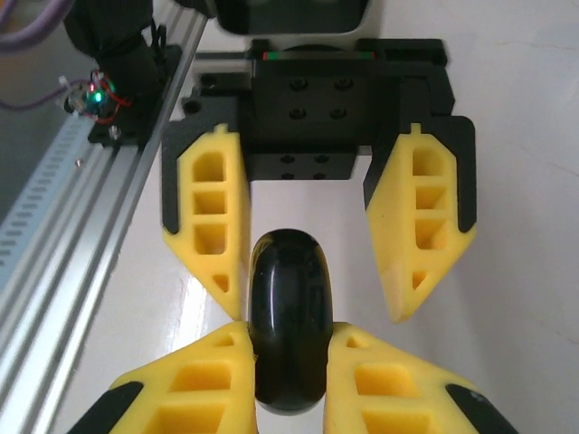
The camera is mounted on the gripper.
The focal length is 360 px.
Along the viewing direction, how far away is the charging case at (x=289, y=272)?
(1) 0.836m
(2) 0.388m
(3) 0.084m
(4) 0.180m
3

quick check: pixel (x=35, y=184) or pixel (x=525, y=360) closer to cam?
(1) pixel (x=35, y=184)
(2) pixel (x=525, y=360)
2

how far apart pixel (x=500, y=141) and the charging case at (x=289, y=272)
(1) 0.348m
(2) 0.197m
1

